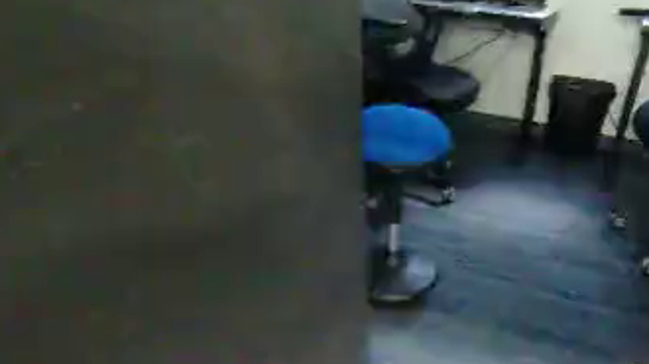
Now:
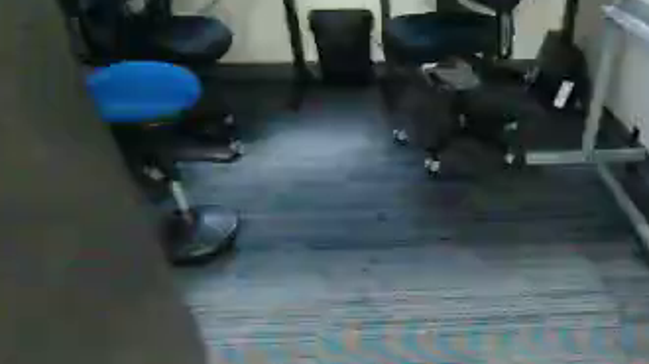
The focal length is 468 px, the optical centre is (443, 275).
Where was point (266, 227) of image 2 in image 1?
[459, 287]
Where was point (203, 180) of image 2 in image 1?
[409, 218]
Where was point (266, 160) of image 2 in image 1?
[473, 213]
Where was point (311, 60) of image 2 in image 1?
[540, 121]
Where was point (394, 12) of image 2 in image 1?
[643, 92]
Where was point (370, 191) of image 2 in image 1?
[574, 277]
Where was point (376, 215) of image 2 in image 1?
[577, 308]
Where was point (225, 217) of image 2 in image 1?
[425, 267]
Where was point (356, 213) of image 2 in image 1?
[555, 299]
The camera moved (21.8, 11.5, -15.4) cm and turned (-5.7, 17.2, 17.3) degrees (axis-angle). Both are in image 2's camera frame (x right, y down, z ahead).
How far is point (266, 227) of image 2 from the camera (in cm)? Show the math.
Same point in image 1: (459, 287)
Lens distortion: small
Without the rotation = (459, 287) rotated by (5.7, -17.2, -17.3) degrees = (313, 257)
Disparity in x = 313 − 266 = 47 px
Pixels from centre = 313 − 443 = -130 px
Depth = (focal length × move right − pixels from centre × move ahead) / disparity = (468 × 21.8 − (-130) × (-15.4)) / 47 = (10202.4 − 2002) / 47 = 8200.4 / 47 = 174.5 cm
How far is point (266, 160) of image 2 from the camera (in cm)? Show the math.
Same point in image 1: (473, 213)
Lens distortion: small
Without the rotation = (473, 213) rotated by (5.7, -17.2, -17.3) degrees = (303, 178)
Disparity in x = 303 − 266 = 37 px
Pixels from centre = 303 − 443 = -140 px
Depth = (focal length × move right − pixels from centre × move ahead) / disparity = (468 × 21.8 − (-140) × (-15.4)) / 37 = (10202.4 − 2156) / 37 = 8046.4 / 37 = 217.5 cm
